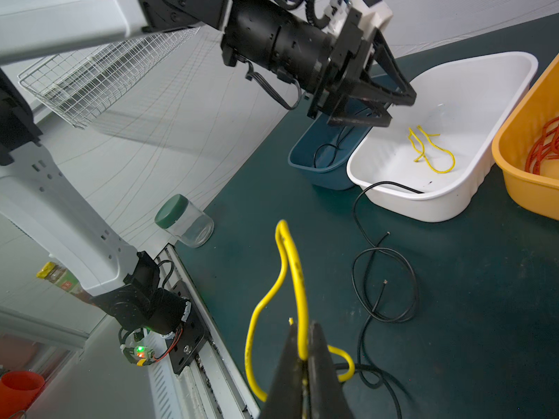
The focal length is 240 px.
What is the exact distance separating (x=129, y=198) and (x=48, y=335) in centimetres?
35.3

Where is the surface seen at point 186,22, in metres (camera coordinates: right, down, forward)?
(-0.082, -0.157, 0.216)

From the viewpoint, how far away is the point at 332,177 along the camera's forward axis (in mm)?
380

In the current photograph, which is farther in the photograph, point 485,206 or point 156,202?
point 156,202

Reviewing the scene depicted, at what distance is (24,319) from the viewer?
62.3 centimetres

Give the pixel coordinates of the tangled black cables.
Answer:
[378, 250]

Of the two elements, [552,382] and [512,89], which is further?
[512,89]

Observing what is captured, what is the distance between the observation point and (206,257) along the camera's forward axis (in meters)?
0.571

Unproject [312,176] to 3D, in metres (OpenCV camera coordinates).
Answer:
(0.062, -0.055, 0.416)

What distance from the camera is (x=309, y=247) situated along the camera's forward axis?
383 millimetres

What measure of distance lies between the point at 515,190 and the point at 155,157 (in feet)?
2.479

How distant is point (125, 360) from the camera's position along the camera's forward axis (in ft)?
1.677

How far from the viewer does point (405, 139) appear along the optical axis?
1.235 feet

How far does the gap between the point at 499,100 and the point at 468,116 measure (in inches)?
1.56

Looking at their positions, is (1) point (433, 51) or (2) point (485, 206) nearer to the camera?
(2) point (485, 206)

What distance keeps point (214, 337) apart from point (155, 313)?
0.343 ft

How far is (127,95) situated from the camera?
633mm

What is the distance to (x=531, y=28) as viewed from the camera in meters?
0.359
